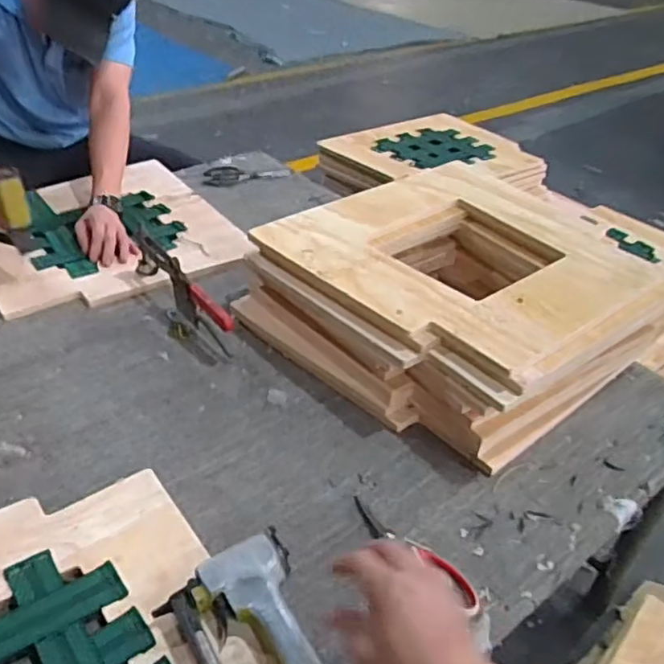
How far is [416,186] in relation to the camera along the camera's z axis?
1139 mm

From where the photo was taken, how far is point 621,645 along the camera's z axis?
3.735 ft

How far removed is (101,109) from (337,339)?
31.47 inches

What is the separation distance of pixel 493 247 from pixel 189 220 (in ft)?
1.994

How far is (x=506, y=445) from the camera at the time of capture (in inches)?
32.64

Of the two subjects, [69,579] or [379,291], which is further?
[379,291]

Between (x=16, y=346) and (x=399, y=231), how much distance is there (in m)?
0.641

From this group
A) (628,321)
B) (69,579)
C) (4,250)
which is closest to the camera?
(69,579)

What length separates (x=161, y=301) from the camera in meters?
1.083

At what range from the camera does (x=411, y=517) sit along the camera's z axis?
757 mm

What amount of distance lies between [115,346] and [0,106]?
0.856m

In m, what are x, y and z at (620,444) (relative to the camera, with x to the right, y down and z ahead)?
(0.390, 0.152, 0.865)

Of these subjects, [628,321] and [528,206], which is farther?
[528,206]

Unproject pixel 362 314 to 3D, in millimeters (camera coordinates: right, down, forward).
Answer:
(40, -23, 850)

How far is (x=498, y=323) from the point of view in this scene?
2.695 feet

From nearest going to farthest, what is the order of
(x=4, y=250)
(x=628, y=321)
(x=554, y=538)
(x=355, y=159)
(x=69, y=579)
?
(x=69, y=579) < (x=554, y=538) < (x=628, y=321) < (x=4, y=250) < (x=355, y=159)

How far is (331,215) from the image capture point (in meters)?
1.026

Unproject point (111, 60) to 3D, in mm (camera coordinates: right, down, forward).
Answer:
(-472, -580, 1338)

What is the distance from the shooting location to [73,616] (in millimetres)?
630

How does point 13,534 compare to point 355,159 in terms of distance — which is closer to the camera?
point 13,534

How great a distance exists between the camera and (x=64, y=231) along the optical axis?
48.77 inches

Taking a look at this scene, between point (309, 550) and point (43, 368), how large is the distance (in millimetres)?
515

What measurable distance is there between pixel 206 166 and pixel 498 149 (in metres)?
0.805
